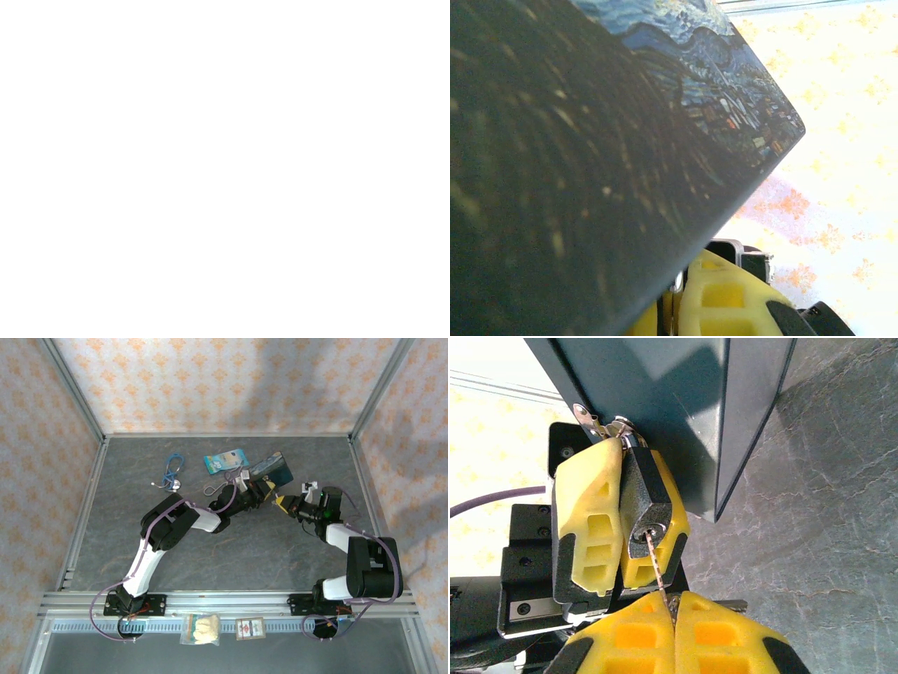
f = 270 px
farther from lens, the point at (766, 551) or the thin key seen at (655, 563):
The point at (766, 551).
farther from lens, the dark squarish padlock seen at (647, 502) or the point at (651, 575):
The point at (651, 575).
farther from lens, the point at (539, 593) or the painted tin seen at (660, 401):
The point at (539, 593).
